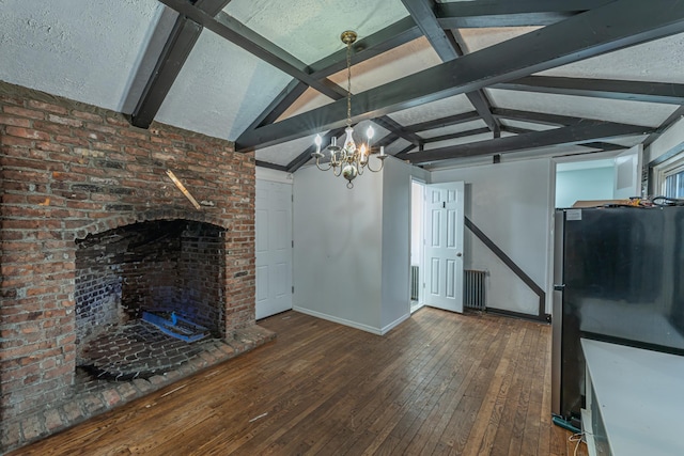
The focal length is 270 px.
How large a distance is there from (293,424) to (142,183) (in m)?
2.43

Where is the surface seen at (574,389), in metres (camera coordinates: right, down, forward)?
(1.65, 1.15, 1.94)

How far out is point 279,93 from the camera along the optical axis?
8.96 ft

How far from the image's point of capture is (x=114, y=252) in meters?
3.19

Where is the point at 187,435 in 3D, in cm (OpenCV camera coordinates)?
(-106, 143, 188)

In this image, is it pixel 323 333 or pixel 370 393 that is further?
pixel 323 333

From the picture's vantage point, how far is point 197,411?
2113 mm

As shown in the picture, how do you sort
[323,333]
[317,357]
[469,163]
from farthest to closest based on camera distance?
[469,163] → [323,333] → [317,357]

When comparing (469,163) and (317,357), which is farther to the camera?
(469,163)

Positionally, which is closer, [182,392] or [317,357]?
[182,392]

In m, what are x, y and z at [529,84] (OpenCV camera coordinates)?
(1.51, -1.15, 2.20)

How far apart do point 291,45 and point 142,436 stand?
9.82 feet

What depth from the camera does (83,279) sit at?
2.91 metres

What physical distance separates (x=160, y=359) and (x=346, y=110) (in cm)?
297

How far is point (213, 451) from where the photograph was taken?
1.75 metres

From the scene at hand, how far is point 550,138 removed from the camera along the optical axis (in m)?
3.15

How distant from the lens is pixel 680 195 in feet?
7.97

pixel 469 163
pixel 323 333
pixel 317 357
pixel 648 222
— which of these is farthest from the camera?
pixel 469 163

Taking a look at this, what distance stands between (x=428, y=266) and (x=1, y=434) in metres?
4.72

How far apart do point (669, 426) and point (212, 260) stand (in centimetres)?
366

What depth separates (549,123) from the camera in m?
3.19

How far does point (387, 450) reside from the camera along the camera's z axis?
1763 millimetres

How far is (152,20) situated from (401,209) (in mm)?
3120
